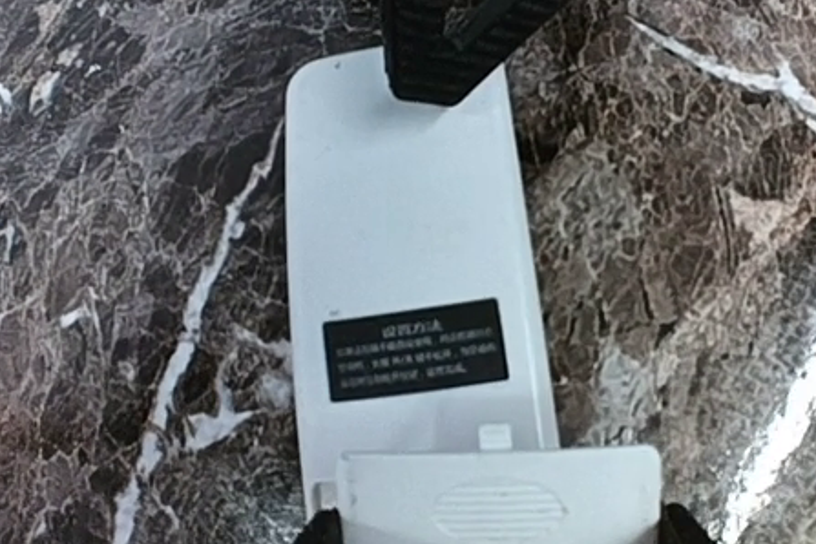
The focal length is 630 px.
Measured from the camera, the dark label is 5 in away.
